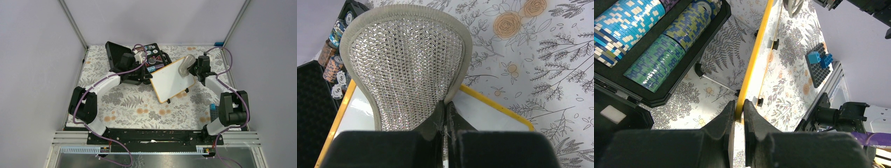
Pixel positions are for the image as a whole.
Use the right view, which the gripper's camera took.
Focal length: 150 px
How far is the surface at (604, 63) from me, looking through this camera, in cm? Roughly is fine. About 16 cm
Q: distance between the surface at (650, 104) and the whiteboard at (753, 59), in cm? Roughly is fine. About 15 cm
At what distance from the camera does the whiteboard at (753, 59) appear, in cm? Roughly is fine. About 14 cm
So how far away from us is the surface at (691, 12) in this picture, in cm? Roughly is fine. About 21 cm
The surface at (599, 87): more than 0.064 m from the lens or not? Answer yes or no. Yes
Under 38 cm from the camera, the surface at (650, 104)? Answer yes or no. Yes
